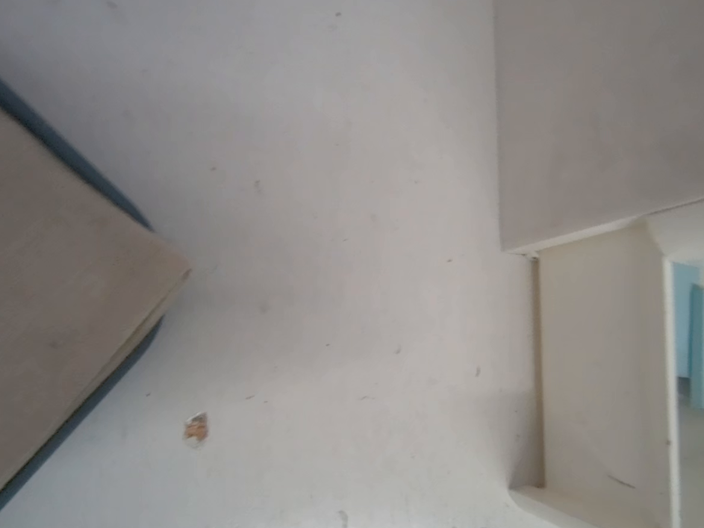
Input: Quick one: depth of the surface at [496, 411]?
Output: 22.2 centimeters
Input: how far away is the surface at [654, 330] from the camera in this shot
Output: 17.6 centimeters
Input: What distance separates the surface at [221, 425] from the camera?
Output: 15.9 centimeters
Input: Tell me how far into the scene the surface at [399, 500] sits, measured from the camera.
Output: 18.9 centimeters
